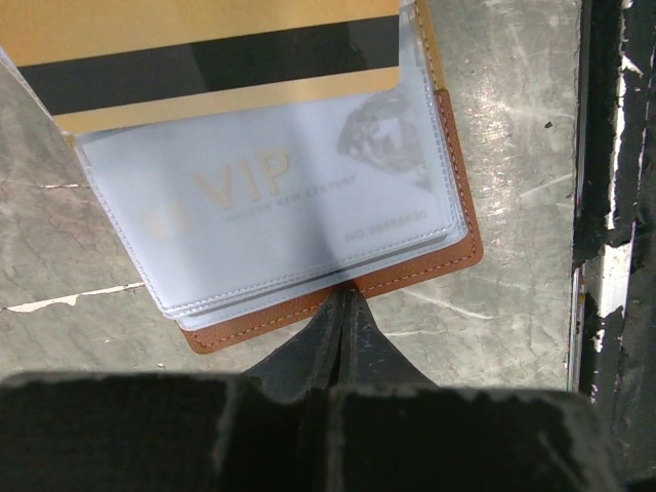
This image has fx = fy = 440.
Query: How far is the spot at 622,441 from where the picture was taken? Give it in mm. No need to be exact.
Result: ~184 millimetres
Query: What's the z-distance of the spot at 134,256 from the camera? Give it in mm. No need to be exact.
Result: ~132 millimetres
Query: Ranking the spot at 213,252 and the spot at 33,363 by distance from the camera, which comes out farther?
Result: The spot at 33,363
